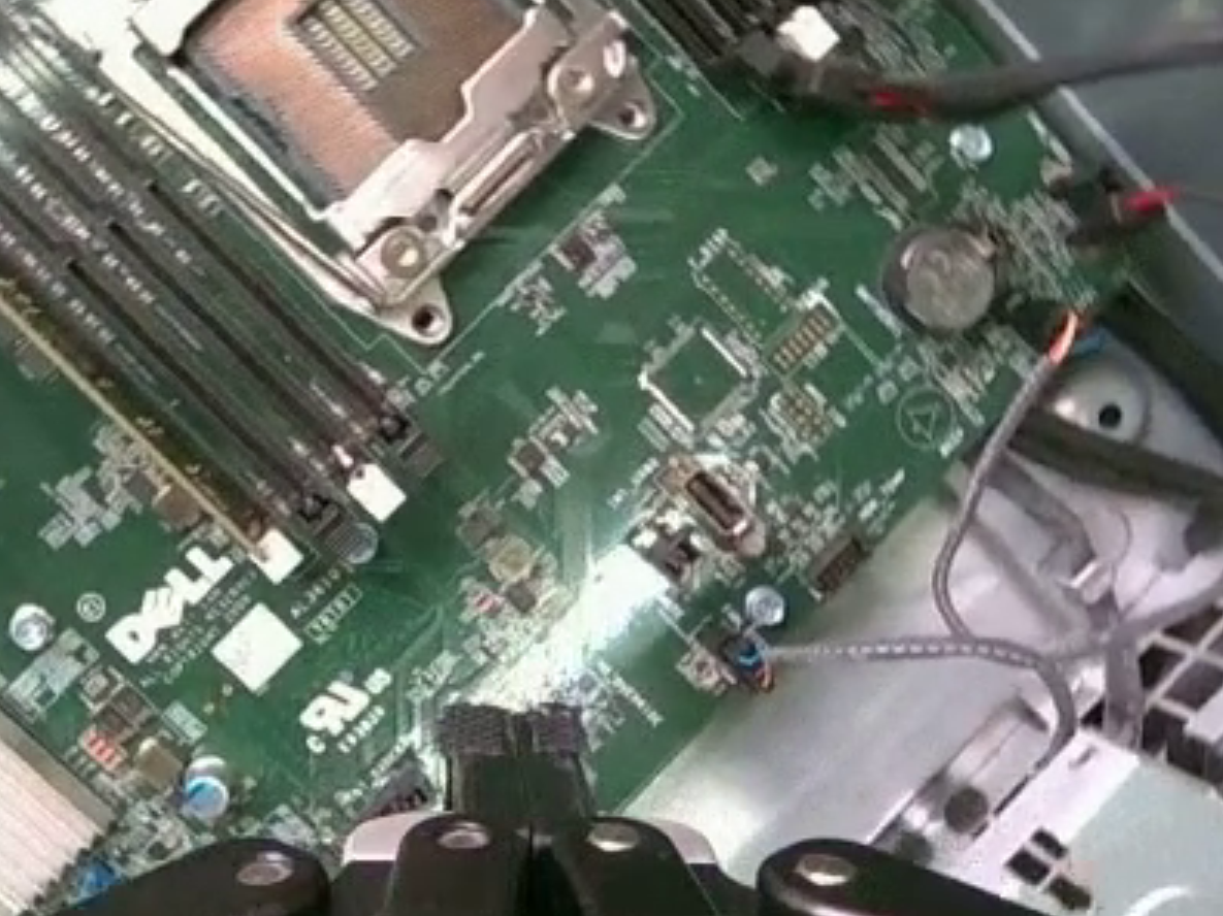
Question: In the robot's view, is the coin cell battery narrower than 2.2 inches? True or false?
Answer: True.

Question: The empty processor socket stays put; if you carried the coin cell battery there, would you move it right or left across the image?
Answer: Left.

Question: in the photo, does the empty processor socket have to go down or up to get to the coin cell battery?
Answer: Down.

